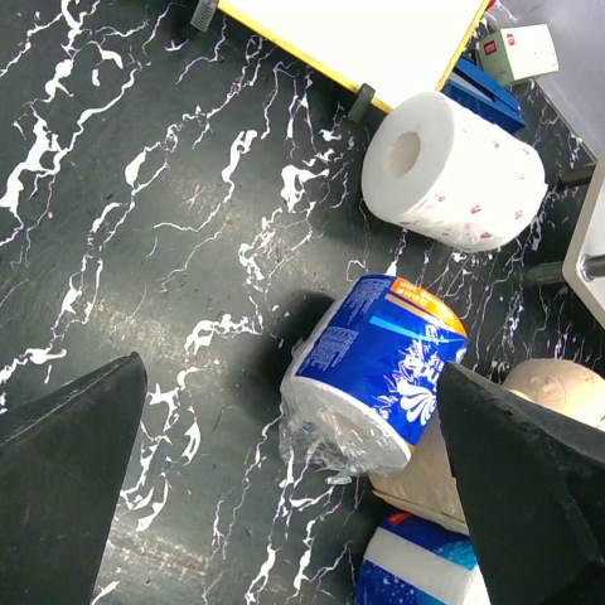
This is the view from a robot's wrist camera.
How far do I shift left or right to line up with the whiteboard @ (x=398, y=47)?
right: 0.088 m
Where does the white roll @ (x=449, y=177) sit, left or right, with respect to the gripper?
right
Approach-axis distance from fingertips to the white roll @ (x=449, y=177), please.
0.231 m
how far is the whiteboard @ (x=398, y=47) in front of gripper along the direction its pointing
0.352 m
